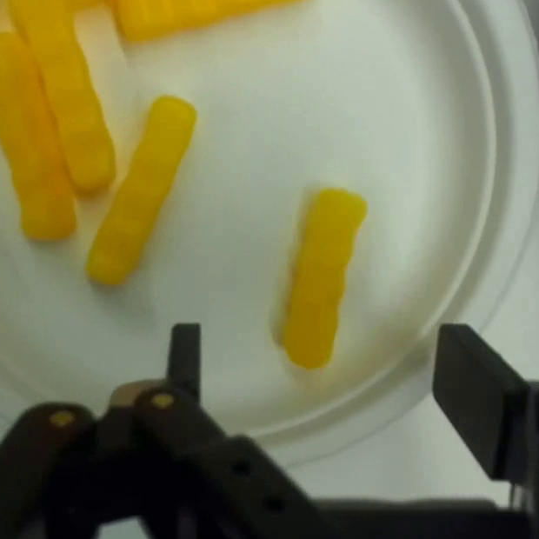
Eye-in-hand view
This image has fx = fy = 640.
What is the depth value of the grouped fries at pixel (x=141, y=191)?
about 168 millimeters
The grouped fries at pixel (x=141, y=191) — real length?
about 53 millimeters
